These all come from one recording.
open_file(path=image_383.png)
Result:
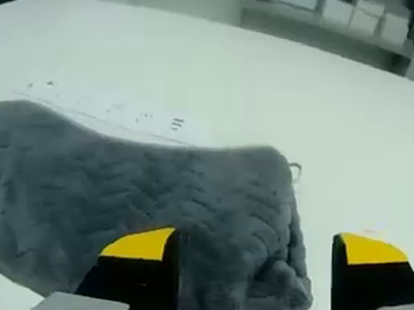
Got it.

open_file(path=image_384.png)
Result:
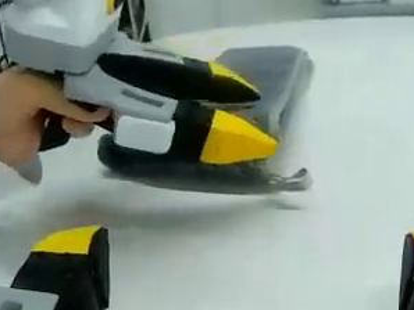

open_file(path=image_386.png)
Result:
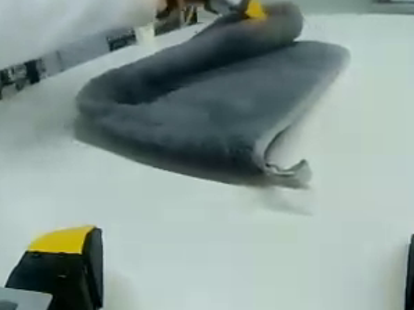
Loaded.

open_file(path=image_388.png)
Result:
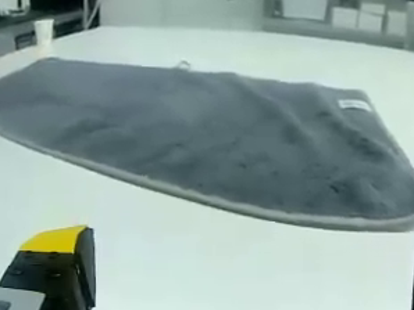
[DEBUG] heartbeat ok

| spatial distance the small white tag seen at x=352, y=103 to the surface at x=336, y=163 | 0.191 meters. |
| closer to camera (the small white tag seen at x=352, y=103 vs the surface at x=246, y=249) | The surface at x=246, y=249. |
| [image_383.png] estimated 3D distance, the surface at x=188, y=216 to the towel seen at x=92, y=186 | 0.083 meters. |
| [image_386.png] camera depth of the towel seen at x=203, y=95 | 0.282 meters. |
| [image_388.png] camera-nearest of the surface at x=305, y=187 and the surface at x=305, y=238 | The surface at x=305, y=238. |
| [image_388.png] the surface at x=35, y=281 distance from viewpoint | 0.079 meters. |
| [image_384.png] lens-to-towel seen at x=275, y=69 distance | 0.357 meters. |
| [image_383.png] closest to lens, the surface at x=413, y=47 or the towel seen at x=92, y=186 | The towel seen at x=92, y=186. |
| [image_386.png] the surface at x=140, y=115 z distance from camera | 0.248 meters. |
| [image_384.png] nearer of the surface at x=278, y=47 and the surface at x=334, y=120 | The surface at x=334, y=120. |
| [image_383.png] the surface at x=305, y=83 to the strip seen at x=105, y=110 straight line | 0.399 meters. |
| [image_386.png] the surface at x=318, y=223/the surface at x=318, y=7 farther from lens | The surface at x=318, y=7. |
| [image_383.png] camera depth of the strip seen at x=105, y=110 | 0.361 meters. |
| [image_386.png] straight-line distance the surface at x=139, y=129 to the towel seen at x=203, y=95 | 0.084 meters. |
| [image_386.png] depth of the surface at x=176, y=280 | 0.129 meters. |
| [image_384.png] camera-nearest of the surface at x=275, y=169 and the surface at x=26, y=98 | The surface at x=26, y=98. |
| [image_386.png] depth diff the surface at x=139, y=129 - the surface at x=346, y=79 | -0.081 meters. |
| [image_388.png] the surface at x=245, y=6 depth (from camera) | 2.513 meters. |
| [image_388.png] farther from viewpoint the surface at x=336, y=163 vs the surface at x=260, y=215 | The surface at x=336, y=163. |
